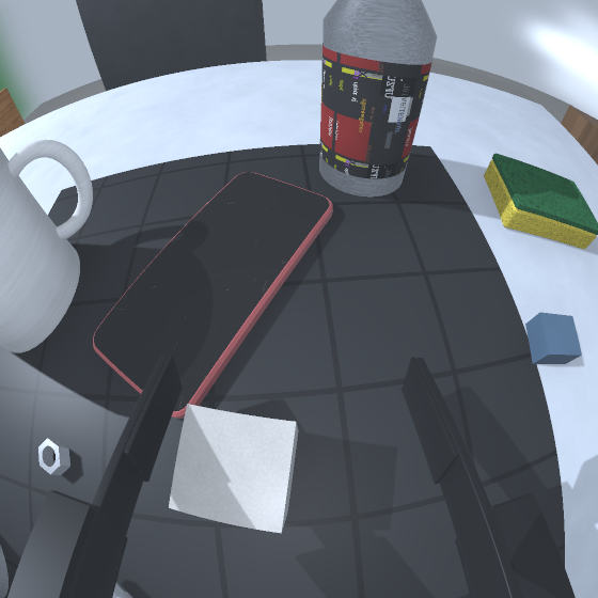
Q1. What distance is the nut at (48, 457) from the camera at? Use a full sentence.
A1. Seen from the camera, the nut at (48, 457) lies at a depth of 10.2 centimeters.

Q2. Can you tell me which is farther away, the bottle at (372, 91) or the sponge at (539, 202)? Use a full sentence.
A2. As for the bottle at (372, 91) and the sponge at (539, 202), the farther away is the sponge.

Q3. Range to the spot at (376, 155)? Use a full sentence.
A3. In this image, the depth of the spot at (376, 155) is roughly 15.6 centimeters.

